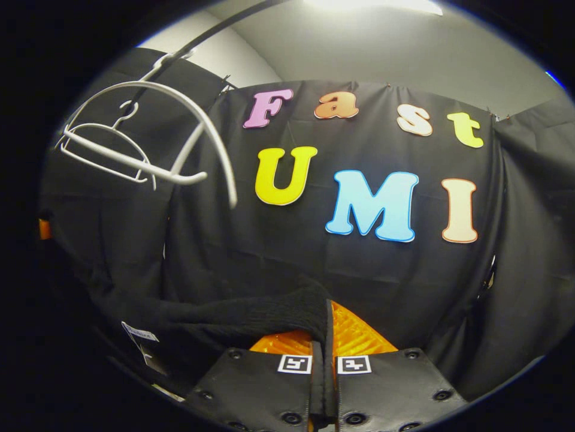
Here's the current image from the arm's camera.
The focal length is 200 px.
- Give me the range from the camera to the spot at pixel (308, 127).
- 849mm
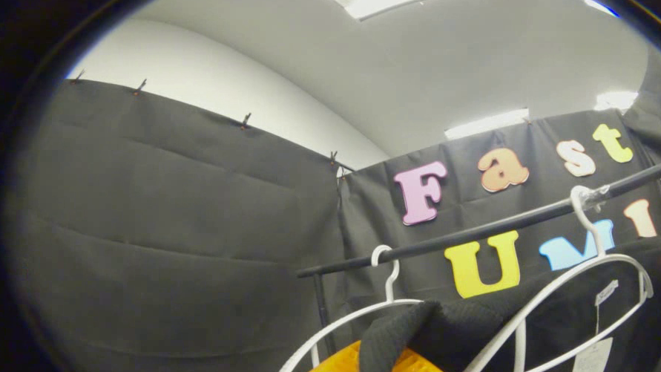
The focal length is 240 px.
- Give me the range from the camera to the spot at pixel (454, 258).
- 855mm
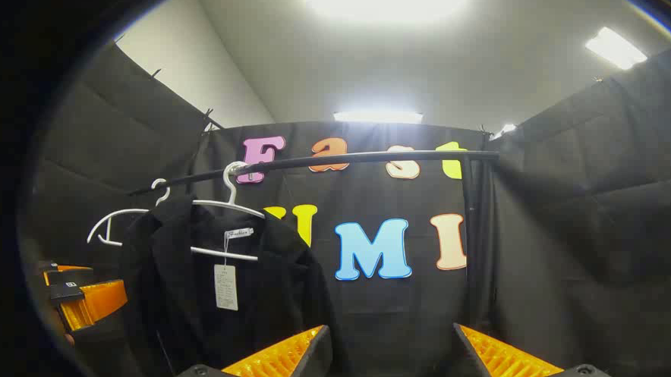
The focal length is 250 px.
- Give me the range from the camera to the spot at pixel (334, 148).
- 1356mm
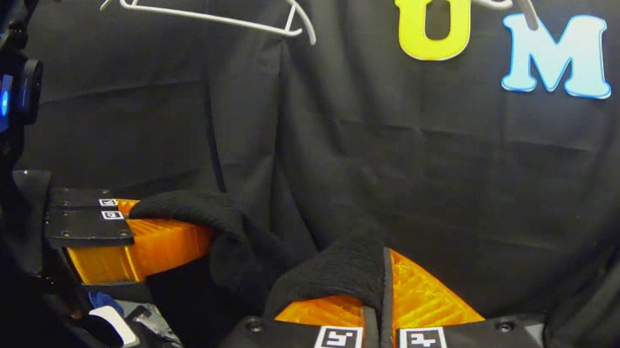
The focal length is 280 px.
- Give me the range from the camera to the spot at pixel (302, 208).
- 1162mm
